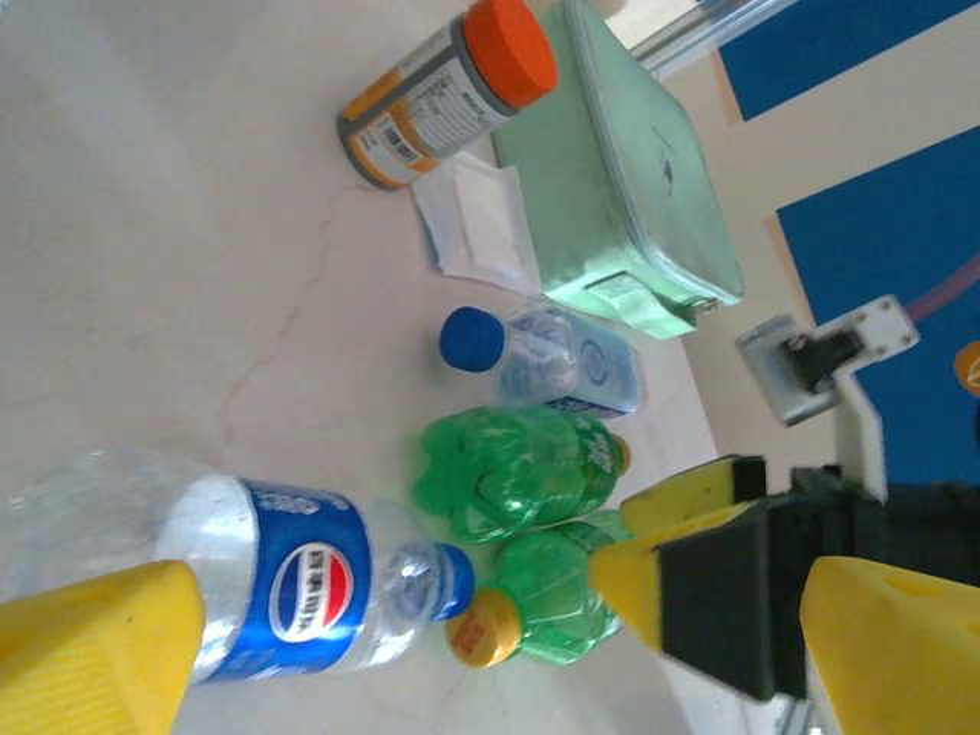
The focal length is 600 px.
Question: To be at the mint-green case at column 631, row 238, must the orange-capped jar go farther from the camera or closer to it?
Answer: farther

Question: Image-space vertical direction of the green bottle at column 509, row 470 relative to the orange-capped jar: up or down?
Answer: down

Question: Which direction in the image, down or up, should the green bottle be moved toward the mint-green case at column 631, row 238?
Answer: up

